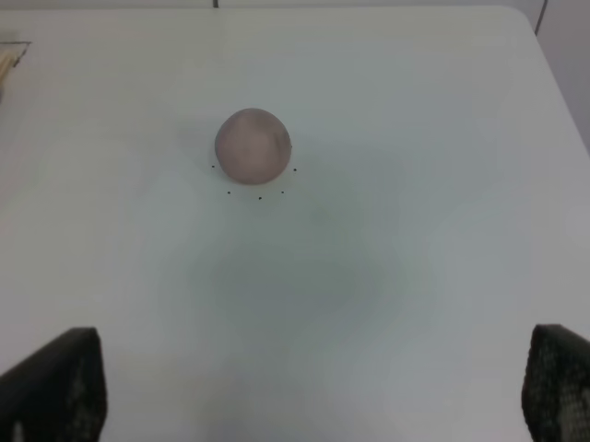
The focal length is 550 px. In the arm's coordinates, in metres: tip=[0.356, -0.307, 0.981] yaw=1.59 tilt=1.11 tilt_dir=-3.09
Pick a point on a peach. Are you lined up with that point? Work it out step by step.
Peach: at (253, 145)
Spot straight below the gripper: below the picture
Error right in the picture ≈ -0.045 m
Error up in the picture ≈ 0.292 m
Picture right, in the arm's axes = (cos(yaw), sin(yaw)) = (cos(1.59), sin(1.59)) = (-0.019, 1.000)
Picture up, in the arm's axes = (-sin(yaw), cos(yaw)) = (-1.000, -0.019)
Move = error right * picture right + error up * picture up = -0.045 * (-0.019, 1.000) + 0.292 * (-1.000, -0.019) = (-0.291, -0.051) m
Goal = tip + move = (0.356, -0.307) + (-0.291, -0.051) = (0.065, -0.358) m
Length of the move = sqrt((-0.291)^2 + (-0.051)^2) = 0.295 m
Lined up (within 0.02 m)? 0.295 >= 0.02, so no
